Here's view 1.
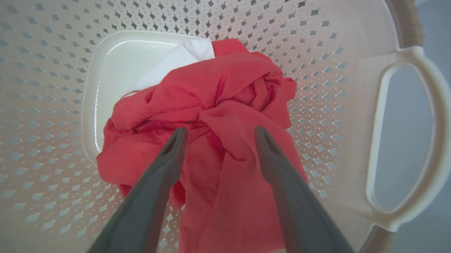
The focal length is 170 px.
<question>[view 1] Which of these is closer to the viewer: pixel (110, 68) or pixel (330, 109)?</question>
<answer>pixel (330, 109)</answer>
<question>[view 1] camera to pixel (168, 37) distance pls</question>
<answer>225 millimetres</answer>
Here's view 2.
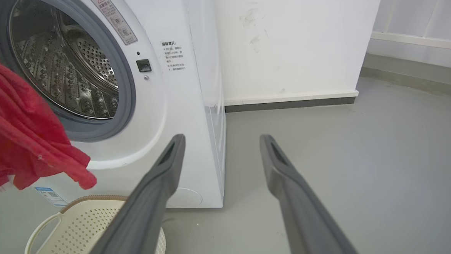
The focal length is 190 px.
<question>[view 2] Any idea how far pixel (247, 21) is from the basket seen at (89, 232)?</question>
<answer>975 millimetres</answer>
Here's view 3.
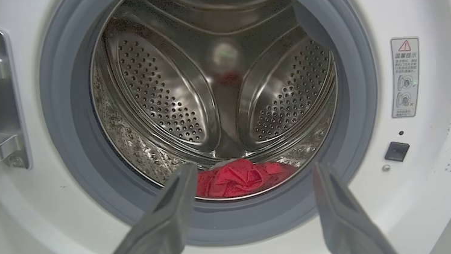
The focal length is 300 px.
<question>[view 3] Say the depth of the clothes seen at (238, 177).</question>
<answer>465 millimetres</answer>
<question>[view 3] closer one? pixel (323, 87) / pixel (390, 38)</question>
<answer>pixel (390, 38)</answer>
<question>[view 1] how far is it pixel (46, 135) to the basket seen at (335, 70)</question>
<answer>288 millimetres</answer>
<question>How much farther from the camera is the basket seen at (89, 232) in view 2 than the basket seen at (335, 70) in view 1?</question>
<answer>397 millimetres</answer>
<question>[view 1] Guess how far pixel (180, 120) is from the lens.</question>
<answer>149 millimetres</answer>
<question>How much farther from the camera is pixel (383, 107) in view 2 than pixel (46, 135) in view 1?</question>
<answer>806 millimetres</answer>
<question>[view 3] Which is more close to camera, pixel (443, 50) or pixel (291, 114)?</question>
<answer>pixel (443, 50)</answer>
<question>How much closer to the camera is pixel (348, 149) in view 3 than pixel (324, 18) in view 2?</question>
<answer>479 millimetres</answer>
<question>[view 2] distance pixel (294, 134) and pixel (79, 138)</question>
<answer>812 millimetres</answer>
